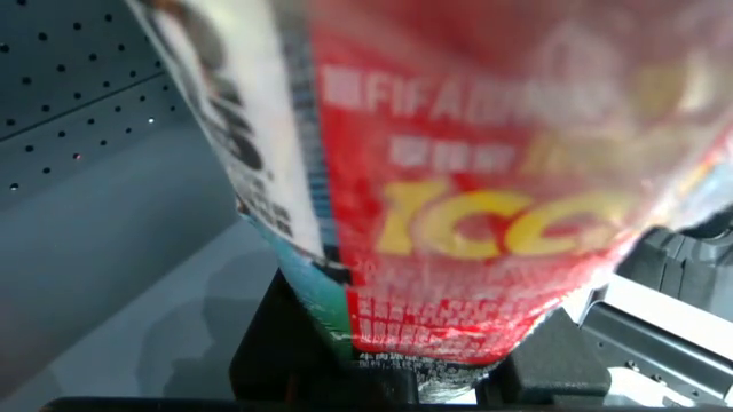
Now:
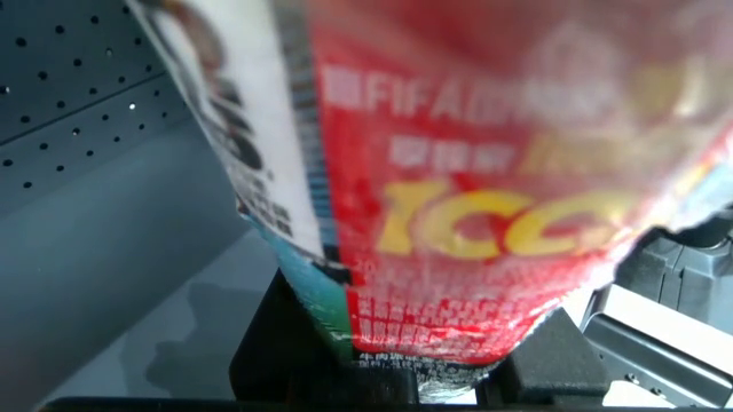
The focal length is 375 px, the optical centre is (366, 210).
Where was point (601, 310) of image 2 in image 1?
[601, 299]
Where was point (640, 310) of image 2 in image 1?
[641, 299]
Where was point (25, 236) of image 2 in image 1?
[42, 218]
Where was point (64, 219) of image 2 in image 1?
[78, 203]
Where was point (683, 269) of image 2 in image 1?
[685, 259]
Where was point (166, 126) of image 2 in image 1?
[174, 120]
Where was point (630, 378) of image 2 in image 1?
[630, 365]
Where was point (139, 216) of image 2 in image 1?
[147, 202]
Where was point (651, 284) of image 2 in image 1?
[651, 273]
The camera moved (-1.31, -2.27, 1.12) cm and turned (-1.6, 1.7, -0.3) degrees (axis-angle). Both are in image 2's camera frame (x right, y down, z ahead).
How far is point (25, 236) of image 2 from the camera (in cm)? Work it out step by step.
Same point in image 1: (42, 218)
Lens distortion: small
Corrected for the turn = (42, 218) rotated by (1.6, -1.7, 0.3) degrees = (22, 206)
Disparity in y = 206 - 236 = -30 px
Pixels from centre = 206 - 210 = -4 px
Depth = (focal length * move down - pixels from centre * move ahead) / disparity = (375 * (-2.27) - (-4) * 1.12) / (-30) = (-851.25 - (-4.48)) / (-30) = -846.77 / (-30) = 28.2 cm
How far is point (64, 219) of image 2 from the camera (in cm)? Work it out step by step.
Same point in image 1: (78, 203)
Lens distortion: small
Corrected for the turn = (78, 203) rotated by (1.6, -1.7, 0.3) degrees = (60, 191)
Disparity in y = 191 - 219 = -28 px
Pixels from centre = 191 - 210 = -19 px
Depth = (focal length * move down - pixels from centre * move ahead) / disparity = (375 * (-2.27) - (-19) * 1.12) / (-28) = (-851.25 - (-21.28)) / (-28) = -829.97 / (-28) = 29.6 cm
